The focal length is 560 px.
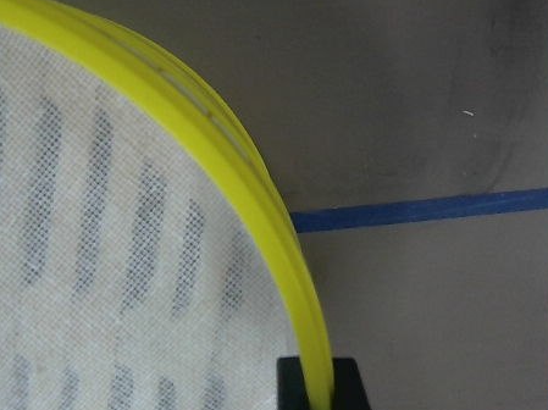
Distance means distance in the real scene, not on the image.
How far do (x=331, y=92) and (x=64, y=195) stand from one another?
0.13m

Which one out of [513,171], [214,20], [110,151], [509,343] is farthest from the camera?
[509,343]

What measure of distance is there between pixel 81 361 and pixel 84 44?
0.310ft

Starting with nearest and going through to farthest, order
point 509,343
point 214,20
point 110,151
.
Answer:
point 110,151, point 214,20, point 509,343

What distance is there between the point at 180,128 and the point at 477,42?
0.17 m

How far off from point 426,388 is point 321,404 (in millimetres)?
158

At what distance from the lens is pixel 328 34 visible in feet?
0.77

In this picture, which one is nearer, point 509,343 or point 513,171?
point 513,171

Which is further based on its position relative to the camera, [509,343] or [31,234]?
[509,343]

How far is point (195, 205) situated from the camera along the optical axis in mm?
151

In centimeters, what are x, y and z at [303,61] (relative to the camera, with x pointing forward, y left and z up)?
(23.6, -1.2, 6.1)

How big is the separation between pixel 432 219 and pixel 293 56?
97 millimetres

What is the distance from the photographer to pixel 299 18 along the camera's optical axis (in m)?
0.23

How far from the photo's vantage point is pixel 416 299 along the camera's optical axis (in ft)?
0.88

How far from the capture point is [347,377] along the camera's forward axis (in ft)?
0.48

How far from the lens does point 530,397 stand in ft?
0.93

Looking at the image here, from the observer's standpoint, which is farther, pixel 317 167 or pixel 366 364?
pixel 366 364

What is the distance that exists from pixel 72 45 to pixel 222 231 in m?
0.06

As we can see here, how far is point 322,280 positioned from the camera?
0.26m

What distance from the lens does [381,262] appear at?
261mm

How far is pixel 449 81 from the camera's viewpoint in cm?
24.2

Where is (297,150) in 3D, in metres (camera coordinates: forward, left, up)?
(0.245, -0.010, 0.024)

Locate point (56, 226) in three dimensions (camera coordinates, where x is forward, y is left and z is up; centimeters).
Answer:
(15.3, 5.9, -0.6)
